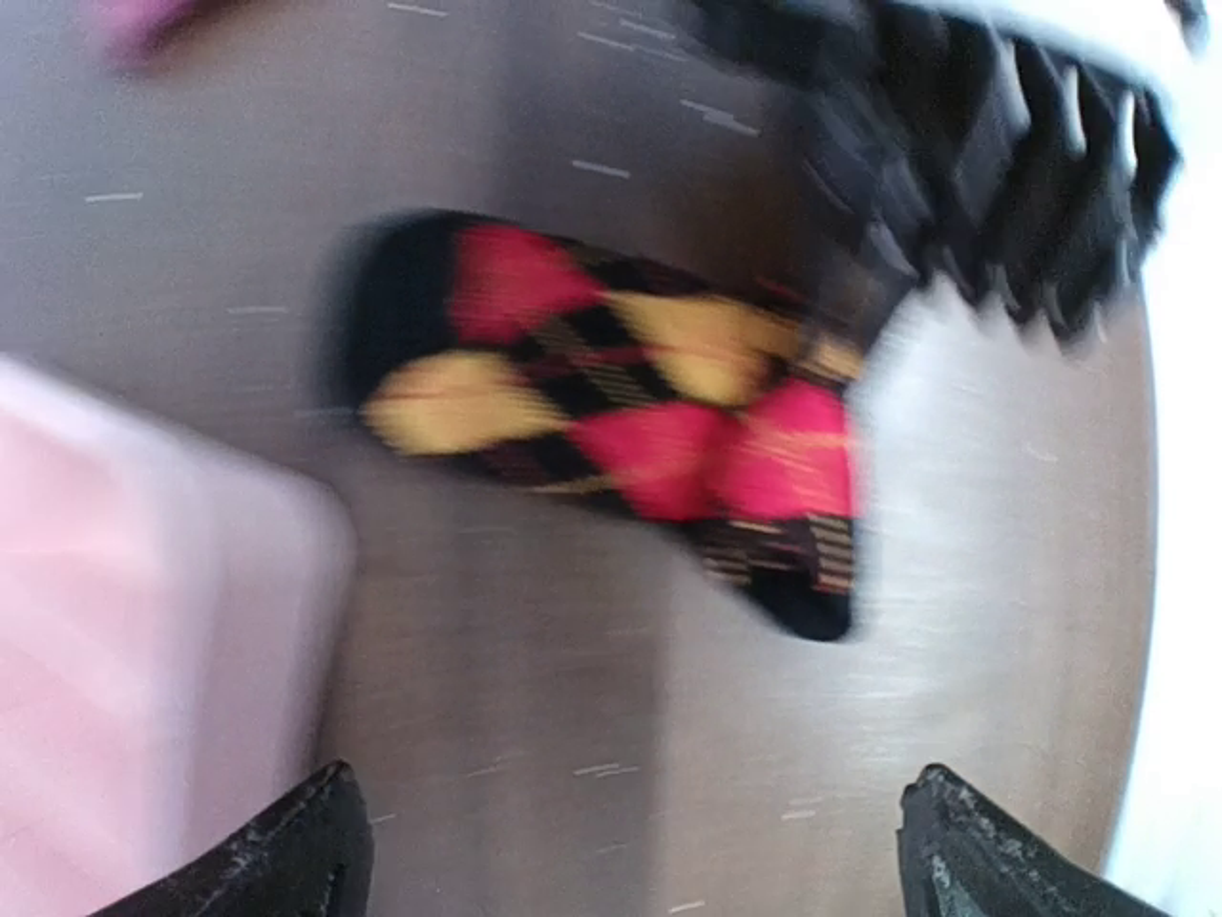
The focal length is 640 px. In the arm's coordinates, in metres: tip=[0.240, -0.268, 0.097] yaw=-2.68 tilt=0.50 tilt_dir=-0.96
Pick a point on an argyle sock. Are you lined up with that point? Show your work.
Argyle sock: pixel (575, 371)
Spot straight below the gripper: (658, 680)
Offset right in the image ≈ -0.023 m
Offset up in the image ≈ 0.088 m
Image right, in the arm's axes = (cos(yaw), sin(yaw)) = (cos(-2.68), sin(-2.68)) = (-0.895, -0.445)
Image up, in the arm's axes = (-sin(yaw), cos(yaw)) = (0.445, -0.895)
Move = offset right · image right + offset up · image up = -0.023 · (-0.895, -0.445) + 0.088 · (0.445, -0.895) = (0.060, -0.069) m
Target = tip + move = (0.240, -0.268) + (0.060, -0.069) = (0.300, -0.337) m
Length of the move = √(0.060² + (-0.069)²) = 0.091 m
Lined up (within 0.02 m)? 0.091 ≥ 0.02, so no
